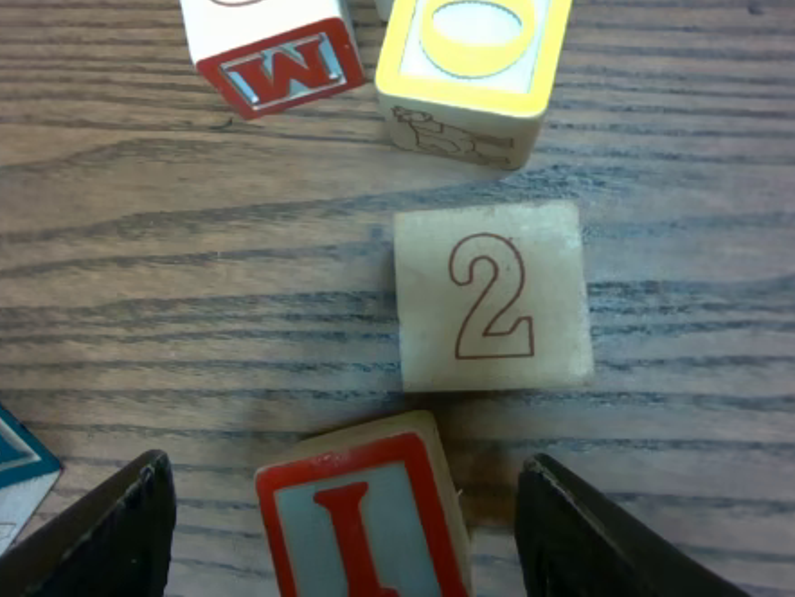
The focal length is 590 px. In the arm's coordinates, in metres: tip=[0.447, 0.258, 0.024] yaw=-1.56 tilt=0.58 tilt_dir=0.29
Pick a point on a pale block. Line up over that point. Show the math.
Pale block: pixel (473, 42)
Where the gripper would land: (340, 485)
Error right in the image ≈ 0.023 m
Error up in the image ≈ 0.075 m
Image right, in the arm's axes = (cos(yaw), sin(yaw)) = (cos(-1.56), sin(-1.56)) = (0.011, -1.000)
Image up, in the arm's axes = (-sin(yaw), cos(yaw)) = (1.000, 0.011)
Move = error right * image right + error up * image up = 0.023 * (0.011, -1.000) + 0.075 * (1.000, 0.011) = (0.075, -0.022) m
New position = tip + move = (0.447, 0.258) + (0.075, -0.022) = (0.522, 0.236) m
Length of the move = sqrt(0.075^2 + (-0.022)^2) = 0.078 m
Lined up before moving (within 0.02 m)? 0.078 >= 0.02, so no
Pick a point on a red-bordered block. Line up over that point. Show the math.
Red-bordered block: pixel (297, 67)
Where the gripper would land: (340, 485)
Error right in the image ≈ -0.012 m
Error up in the image ≈ 0.079 m
Image right, in the arm's axes = (cos(yaw), sin(yaw)) = (cos(-1.56), sin(-1.56)) = (0.011, -1.000)
Image up, in the arm's axes = (-sin(yaw), cos(yaw)) = (1.000, 0.011)
Move = error right * image right + error up * image up = -0.012 * (0.011, -1.000) + 0.079 * (1.000, 0.011) = (0.079, 0.013) m
New position = tip + move = (0.447, 0.258) + (0.079, 0.013) = (0.526, 0.271) m
Length of the move = sqrt(0.079^2 + 0.013^2) = 0.080 m
Lined up before moving (within 0.02 m)? 0.080 >= 0.02, so no
